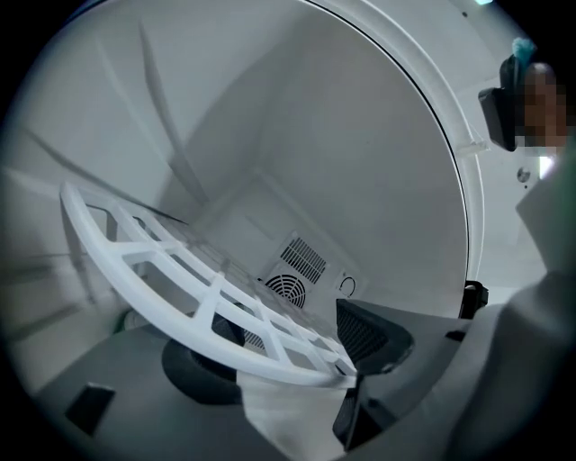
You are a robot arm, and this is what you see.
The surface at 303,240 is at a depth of 23 centimetres.
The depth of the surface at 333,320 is 25 centimetres.
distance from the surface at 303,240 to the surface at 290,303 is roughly 10 centimetres
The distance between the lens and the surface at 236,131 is 9 centimetres.
